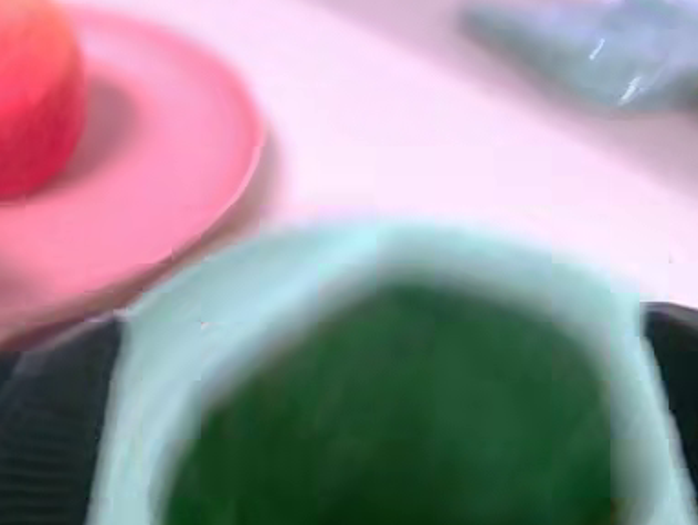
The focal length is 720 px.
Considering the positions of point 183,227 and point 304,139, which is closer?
point 183,227

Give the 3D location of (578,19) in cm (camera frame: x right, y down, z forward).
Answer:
(13.1, -13.9, 42.3)

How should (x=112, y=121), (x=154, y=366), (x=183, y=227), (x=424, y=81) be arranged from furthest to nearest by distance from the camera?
(x=424, y=81), (x=112, y=121), (x=183, y=227), (x=154, y=366)

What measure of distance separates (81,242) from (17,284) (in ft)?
0.09

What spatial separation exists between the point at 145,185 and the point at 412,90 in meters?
0.15

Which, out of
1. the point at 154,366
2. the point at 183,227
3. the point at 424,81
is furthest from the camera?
the point at 424,81

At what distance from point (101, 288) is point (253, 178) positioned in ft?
0.29

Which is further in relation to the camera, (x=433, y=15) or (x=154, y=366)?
(x=433, y=15)

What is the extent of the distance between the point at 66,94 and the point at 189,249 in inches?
2.70

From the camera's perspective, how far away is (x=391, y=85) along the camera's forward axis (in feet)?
1.18

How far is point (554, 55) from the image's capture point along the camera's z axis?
1.286 feet

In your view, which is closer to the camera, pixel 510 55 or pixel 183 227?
pixel 183 227

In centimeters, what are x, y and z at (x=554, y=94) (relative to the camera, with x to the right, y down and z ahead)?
(10.4, -8.5, 37.5)

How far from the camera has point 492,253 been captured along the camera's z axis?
24.9 cm

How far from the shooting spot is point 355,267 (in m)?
0.24

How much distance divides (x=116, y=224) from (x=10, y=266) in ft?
0.13

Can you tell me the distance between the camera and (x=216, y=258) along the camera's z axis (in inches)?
9.21

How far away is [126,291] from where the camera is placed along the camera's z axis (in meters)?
0.22

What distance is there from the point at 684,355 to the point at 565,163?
24.8cm

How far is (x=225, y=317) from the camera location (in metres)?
0.22

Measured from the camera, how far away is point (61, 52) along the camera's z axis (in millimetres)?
240

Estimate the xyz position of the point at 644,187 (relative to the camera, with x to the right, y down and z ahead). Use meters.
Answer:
(0.129, -0.033, 0.323)

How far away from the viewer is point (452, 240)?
0.827 feet
